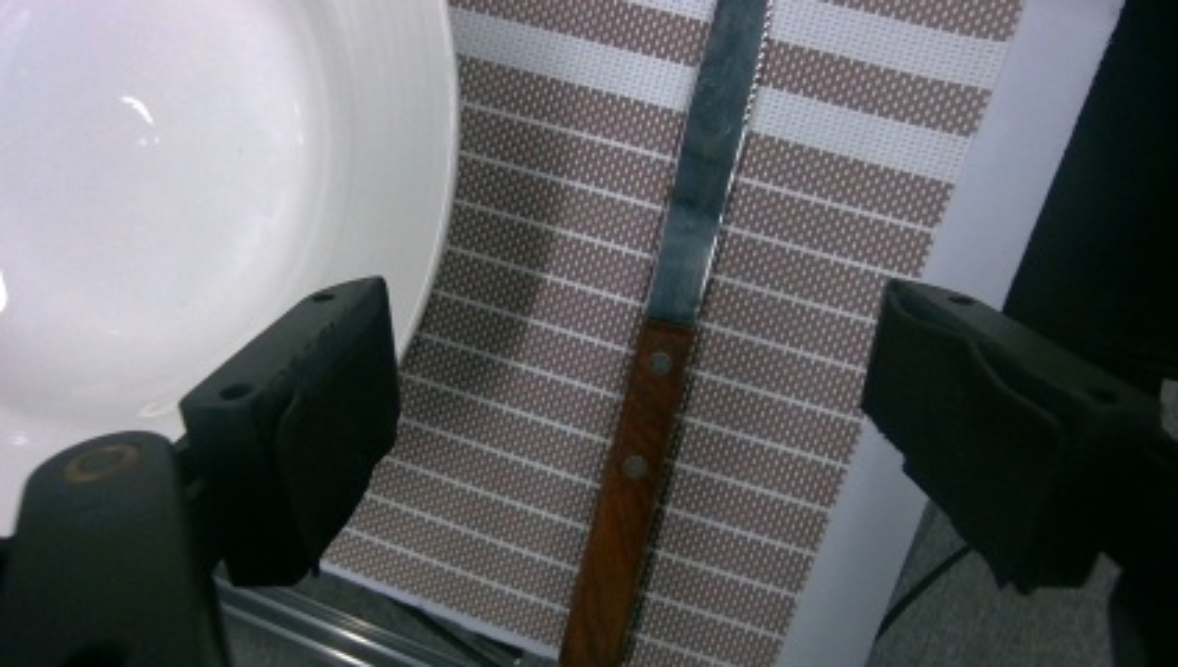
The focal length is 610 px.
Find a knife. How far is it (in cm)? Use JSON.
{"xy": [709, 145], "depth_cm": 15.3}
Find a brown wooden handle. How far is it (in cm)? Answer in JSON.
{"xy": [612, 562], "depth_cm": 16.7}
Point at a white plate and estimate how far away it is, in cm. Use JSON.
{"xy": [231, 129], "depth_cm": 16.8}
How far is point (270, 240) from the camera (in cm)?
16.9
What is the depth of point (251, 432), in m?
0.066
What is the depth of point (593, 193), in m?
0.161
